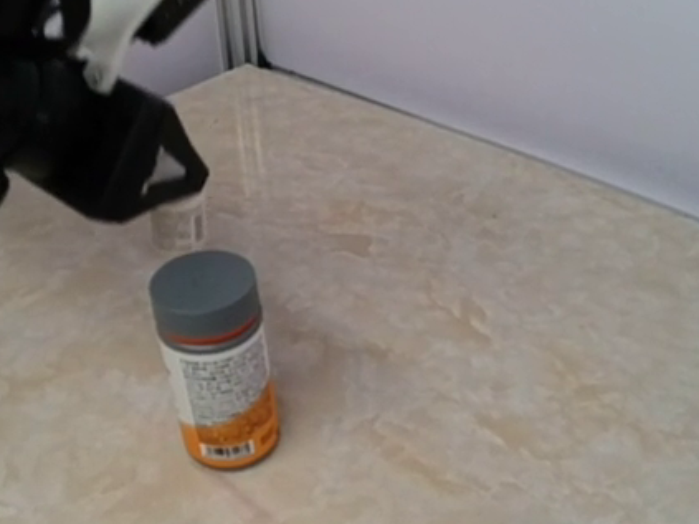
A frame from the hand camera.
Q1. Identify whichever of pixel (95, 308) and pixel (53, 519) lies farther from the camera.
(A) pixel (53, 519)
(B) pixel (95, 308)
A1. (B) pixel (95, 308)

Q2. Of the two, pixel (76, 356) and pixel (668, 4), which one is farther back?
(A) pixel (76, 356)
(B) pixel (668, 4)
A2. (B) pixel (668, 4)

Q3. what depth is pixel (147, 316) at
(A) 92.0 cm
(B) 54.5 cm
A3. (B) 54.5 cm

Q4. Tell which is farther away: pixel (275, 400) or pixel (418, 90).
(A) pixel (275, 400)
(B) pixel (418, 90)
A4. (B) pixel (418, 90)

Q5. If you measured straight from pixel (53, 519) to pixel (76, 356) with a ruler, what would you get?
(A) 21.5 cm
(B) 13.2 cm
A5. (B) 13.2 cm

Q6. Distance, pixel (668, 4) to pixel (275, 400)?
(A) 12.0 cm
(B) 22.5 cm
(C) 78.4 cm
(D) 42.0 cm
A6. (D) 42.0 cm

